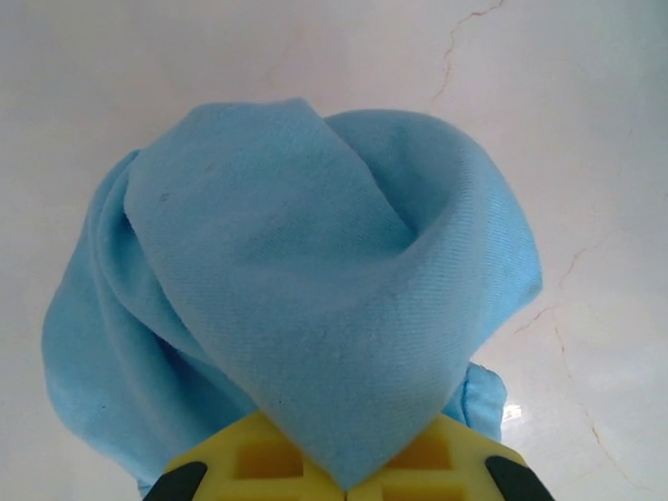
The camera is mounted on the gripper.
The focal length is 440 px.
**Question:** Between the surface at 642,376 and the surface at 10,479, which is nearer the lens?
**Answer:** the surface at 10,479

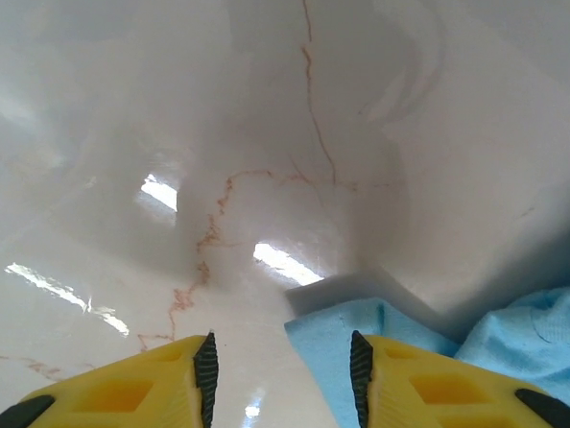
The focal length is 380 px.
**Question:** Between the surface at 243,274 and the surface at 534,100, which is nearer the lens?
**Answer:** the surface at 534,100

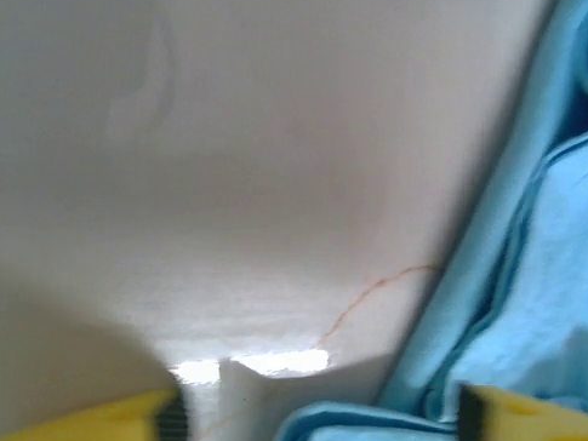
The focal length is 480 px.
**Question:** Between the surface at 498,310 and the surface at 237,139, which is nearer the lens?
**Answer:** the surface at 237,139

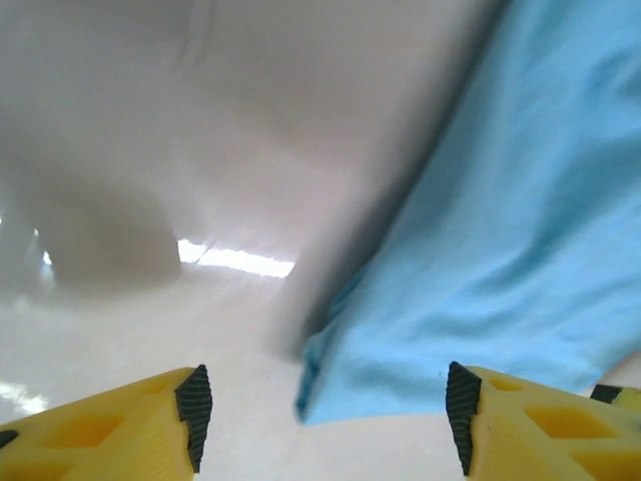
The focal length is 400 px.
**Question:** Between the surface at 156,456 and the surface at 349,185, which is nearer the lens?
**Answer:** the surface at 156,456

